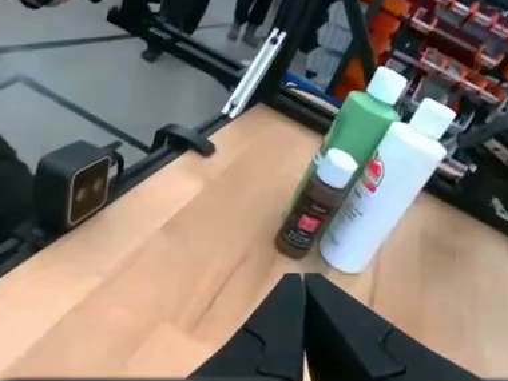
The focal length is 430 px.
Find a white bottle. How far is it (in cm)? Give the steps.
Pixel: (409, 154)
Opposite edges: (334, 266), (441, 105)
Span in pixels = √((441 - 334)² + (266 - 105)²) = 193 px
Physical span ≈ 16.4 cm
Depth = focal length × physical span / span in pixels = 430 × 16.4 / 193 = 36.5 cm
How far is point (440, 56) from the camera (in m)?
2.09
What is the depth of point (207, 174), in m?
0.44
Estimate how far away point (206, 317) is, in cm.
29.2
